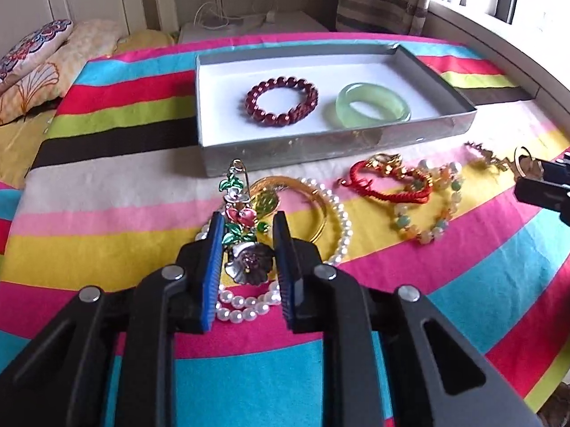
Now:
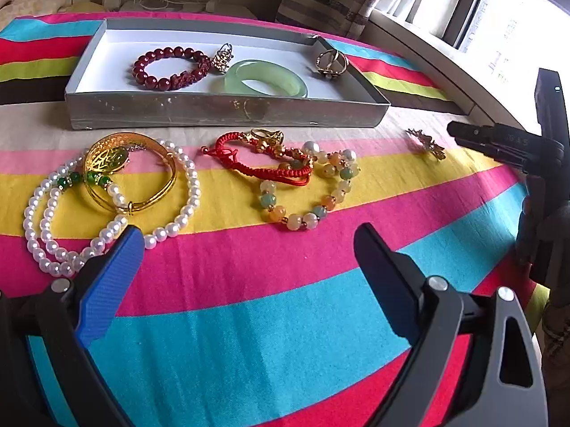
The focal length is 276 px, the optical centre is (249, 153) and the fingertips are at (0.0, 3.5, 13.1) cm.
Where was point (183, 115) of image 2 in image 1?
[314, 151]
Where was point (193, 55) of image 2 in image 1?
[296, 84]
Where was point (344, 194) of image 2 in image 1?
[457, 204]
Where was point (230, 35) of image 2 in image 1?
[319, 57]
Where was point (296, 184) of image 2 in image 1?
[421, 202]
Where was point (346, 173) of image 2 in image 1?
[456, 186]
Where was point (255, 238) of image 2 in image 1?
[398, 255]
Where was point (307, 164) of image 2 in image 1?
[427, 183]
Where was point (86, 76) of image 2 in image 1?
[204, 119]
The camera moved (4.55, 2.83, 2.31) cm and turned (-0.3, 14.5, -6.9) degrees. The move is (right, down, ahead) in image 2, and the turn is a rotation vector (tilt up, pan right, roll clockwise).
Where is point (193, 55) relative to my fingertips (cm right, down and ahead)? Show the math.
Match in image 1: (296, 84)
Lens distortion: too large to triangulate
Estimated depth ≈ 27.8 cm
Right of the camera ≈ -6.0 cm
Down from the camera ≈ -10.5 cm
Offset = (right, down, depth) − fingertips = (-6.0, -10.5, 27.8) − (0.0, 3.5, 13.1) = (-6.0, -14.0, 14.7) cm
If I closed now, would that point be between the fingertips? no
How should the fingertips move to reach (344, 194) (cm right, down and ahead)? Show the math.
Match in image 1: (457, 204)
Lens distortion: too large to triangulate
Estimated depth ≈ 18.3 cm
Right of the camera ≈ 6.7 cm
Down from the camera ≈ 2.8 cm
Offset = (right, down, depth) − fingertips = (6.7, 2.8, 18.3) − (0.0, 3.5, 13.1) = (6.7, -0.7, 5.2) cm
If I closed now, would that point be between the fingertips? no
